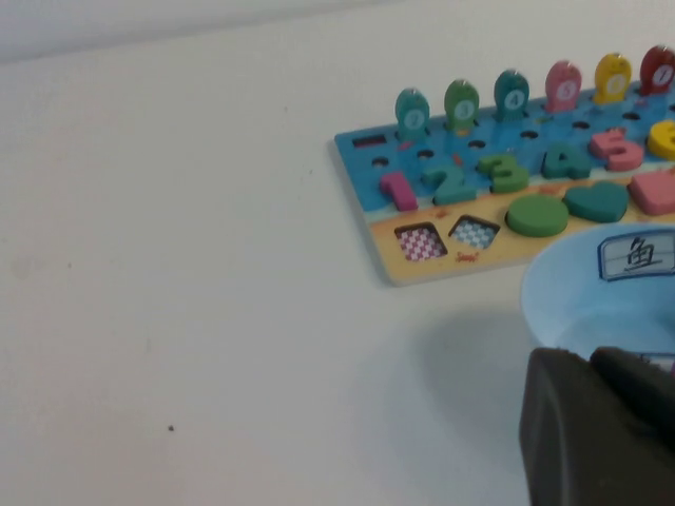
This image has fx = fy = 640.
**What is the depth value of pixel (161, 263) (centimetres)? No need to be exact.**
~40 centimeters

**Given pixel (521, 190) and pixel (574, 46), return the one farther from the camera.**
pixel (574, 46)

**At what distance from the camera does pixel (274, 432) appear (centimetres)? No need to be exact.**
~29 centimeters

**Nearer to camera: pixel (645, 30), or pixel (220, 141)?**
pixel (220, 141)

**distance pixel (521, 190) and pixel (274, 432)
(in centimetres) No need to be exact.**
~23 centimeters

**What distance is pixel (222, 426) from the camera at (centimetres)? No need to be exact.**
~29 centimeters

